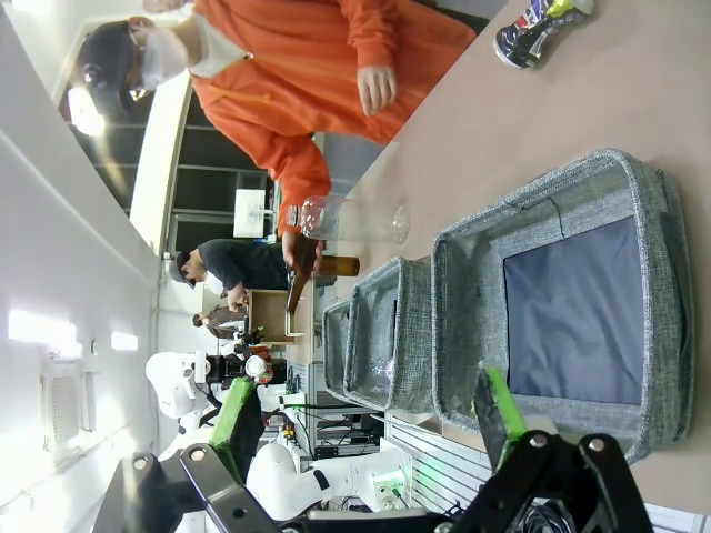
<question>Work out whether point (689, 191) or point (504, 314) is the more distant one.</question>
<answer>point (504, 314)</answer>
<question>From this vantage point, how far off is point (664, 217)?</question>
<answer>about 0.235 meters</answer>
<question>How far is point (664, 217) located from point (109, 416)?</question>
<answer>about 4.503 meters</answer>
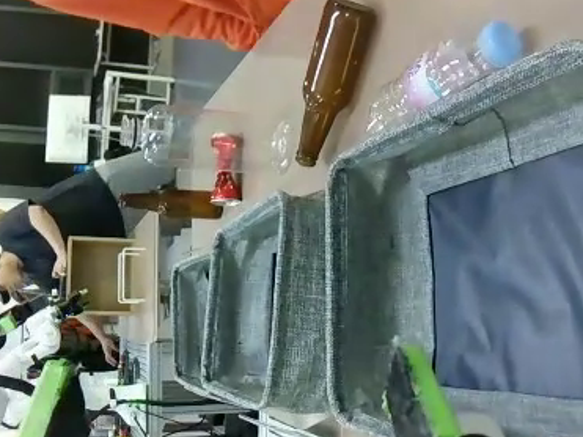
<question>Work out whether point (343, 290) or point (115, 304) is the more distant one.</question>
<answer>point (115, 304)</answer>
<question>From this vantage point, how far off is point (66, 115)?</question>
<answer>about 4.441 meters</answer>
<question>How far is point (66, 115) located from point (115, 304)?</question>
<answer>about 2.317 meters</answer>
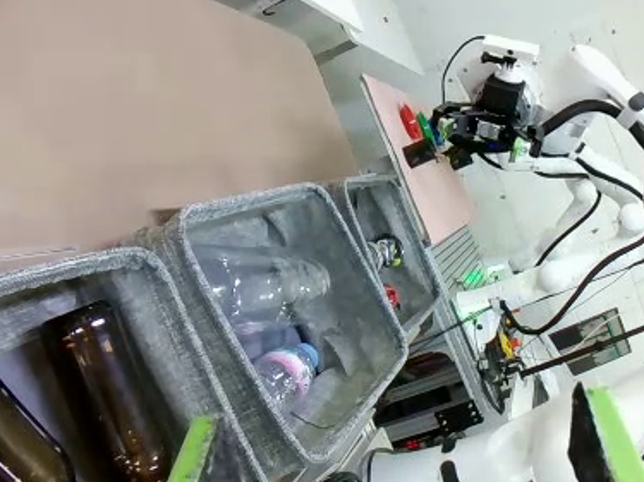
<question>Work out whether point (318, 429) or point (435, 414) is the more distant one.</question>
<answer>point (435, 414)</answer>
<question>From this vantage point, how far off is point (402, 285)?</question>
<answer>about 1.028 meters</answer>
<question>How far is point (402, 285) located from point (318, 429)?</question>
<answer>about 0.516 meters</answer>
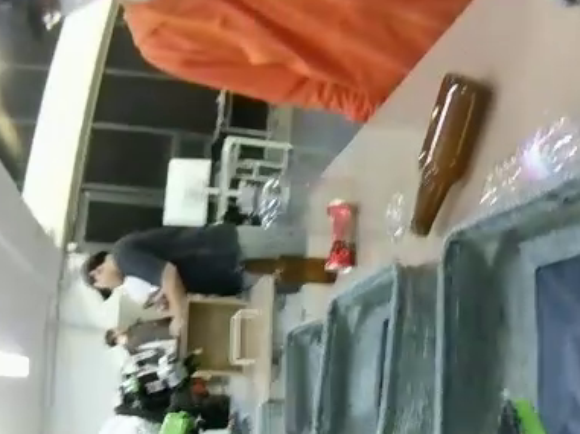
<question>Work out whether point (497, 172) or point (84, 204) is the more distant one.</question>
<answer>point (84, 204)</answer>
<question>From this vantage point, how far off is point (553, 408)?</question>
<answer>about 0.398 meters</answer>
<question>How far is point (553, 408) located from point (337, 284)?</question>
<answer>about 0.656 meters</answer>
